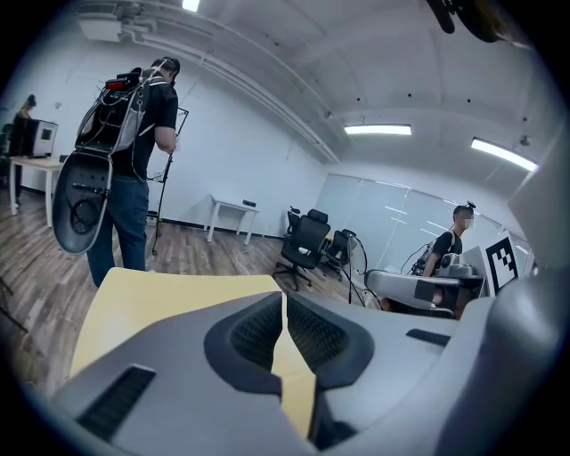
Could you estimate how far pixel column 353, row 202 is from the camera? Report lengths in m. Number only.
3.35
Need the closer of pixel column 292, row 170 and pixel column 188, row 154 to the camera.
pixel column 188, row 154
How far from pixel column 353, row 202 is pixel column 363, row 109? Report lengths in m. Number only.
2.25
How far from the camera would you say pixel column 305, row 173 is? Report lengths in m. Number only.
3.77
How much distance separates the camera from pixel column 363, row 109? Report lengths in m. Number only.
2.15
Camera-to-pixel column 357, row 262 range? Report lengths in m. Number only.
2.98
Depth estimate for pixel column 255, row 241, please. Report lengths in m. Number only.
3.17
